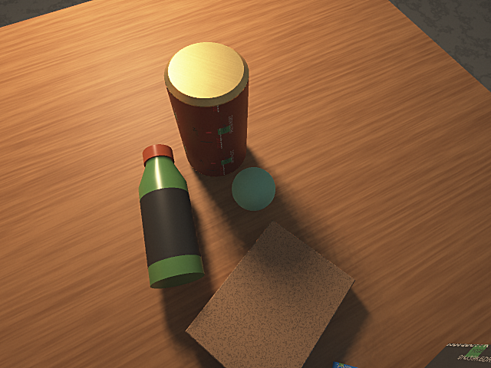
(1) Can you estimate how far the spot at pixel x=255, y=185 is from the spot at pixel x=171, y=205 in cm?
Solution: 8
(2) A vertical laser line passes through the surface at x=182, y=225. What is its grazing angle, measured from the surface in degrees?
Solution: 51
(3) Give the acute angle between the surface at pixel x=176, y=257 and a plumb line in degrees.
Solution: 77
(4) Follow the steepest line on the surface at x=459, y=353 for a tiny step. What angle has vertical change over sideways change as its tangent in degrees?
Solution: 90
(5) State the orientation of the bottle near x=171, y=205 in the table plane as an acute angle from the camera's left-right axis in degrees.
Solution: 76
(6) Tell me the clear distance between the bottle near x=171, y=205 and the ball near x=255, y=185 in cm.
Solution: 4
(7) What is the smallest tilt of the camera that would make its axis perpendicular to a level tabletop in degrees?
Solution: 26
